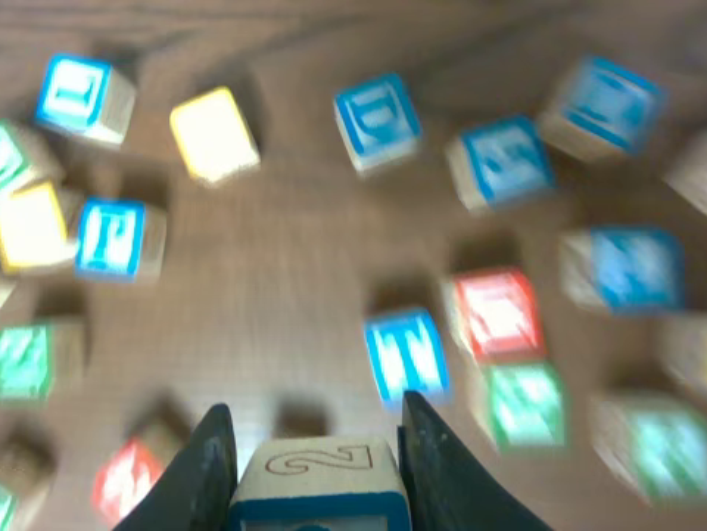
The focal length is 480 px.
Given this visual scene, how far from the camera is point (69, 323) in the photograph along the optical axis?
8.99 inches

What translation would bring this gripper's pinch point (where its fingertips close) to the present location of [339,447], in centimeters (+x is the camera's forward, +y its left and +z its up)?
(-0.3, -0.8, 0.0)

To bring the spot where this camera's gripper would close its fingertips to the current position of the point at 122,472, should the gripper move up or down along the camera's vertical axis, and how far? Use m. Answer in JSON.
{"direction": "down", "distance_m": 0.061}

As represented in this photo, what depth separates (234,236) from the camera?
0.795 ft

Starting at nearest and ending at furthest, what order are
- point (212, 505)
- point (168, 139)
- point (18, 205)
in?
point (212, 505) < point (18, 205) < point (168, 139)

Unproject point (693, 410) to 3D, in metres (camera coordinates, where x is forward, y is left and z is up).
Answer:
(0.246, -0.162, -0.070)

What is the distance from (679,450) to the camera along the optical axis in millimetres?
215

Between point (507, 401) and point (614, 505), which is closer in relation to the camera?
point (507, 401)

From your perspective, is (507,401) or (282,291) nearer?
(507,401)

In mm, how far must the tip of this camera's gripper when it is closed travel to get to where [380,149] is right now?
149

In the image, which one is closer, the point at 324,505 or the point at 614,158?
the point at 324,505

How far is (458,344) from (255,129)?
150 millimetres

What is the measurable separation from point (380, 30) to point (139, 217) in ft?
0.501

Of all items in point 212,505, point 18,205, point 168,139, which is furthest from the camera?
point 168,139

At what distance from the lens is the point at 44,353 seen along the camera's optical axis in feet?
0.688

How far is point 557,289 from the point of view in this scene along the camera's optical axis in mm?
245

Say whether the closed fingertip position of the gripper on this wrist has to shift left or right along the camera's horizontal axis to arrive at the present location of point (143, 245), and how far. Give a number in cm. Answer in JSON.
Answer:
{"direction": "left", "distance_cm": 8.7}

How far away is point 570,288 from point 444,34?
139 mm

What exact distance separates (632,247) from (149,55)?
25.0 cm

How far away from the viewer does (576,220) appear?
0.807 feet

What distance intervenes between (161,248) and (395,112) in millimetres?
133

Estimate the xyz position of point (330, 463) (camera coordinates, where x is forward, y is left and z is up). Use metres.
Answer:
(0.085, 0.004, -0.035)

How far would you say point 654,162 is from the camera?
0.247 meters

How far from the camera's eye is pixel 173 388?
24.1 centimetres

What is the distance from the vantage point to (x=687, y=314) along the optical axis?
246 millimetres

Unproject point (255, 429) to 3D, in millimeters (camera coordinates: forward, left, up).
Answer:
(241, 51, -84)

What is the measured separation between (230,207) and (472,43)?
14.7 centimetres
